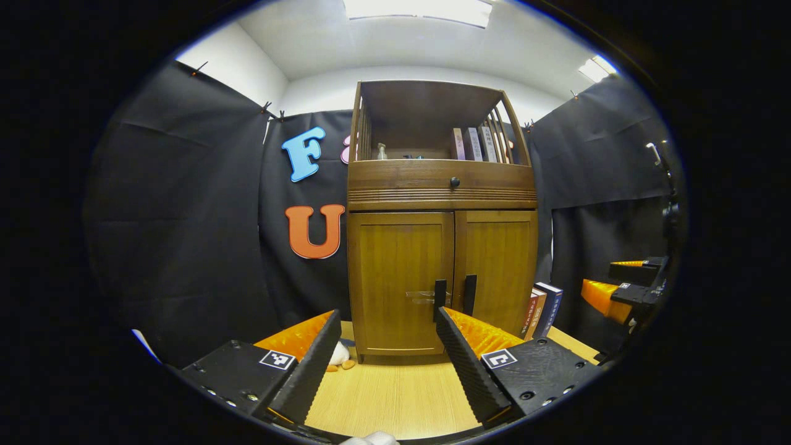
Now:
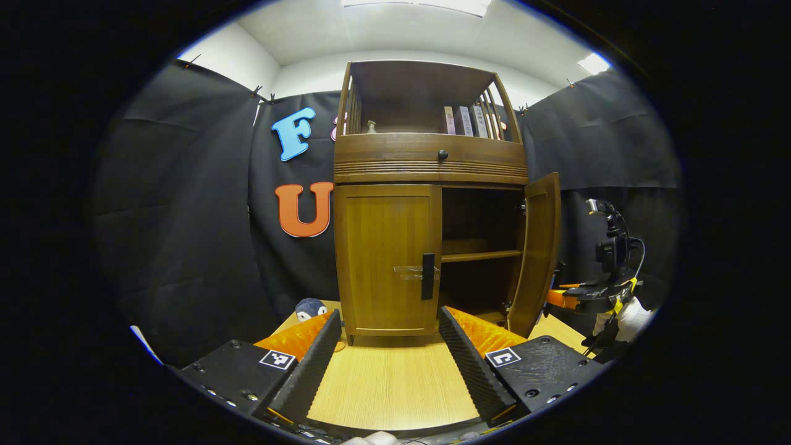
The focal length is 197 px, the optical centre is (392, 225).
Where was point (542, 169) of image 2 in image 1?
[549, 187]
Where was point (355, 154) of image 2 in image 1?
[369, 182]
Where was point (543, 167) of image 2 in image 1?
[550, 184]
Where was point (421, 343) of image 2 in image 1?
[430, 363]
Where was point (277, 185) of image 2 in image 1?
[287, 205]
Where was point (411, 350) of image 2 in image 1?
[421, 369]
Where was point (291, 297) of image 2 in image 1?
[300, 315]
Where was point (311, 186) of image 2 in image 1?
[322, 209]
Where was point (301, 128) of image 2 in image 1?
[311, 148]
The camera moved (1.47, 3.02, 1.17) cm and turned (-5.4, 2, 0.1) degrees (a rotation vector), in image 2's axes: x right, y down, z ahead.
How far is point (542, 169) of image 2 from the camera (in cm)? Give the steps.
In image 1: (549, 187)
Lens distortion: too large to triangulate
Depth by eye: about 99.2 cm
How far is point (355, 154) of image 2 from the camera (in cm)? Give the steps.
In image 1: (369, 182)
Lens distortion: too large to triangulate
Depth by eye: about 45.7 cm
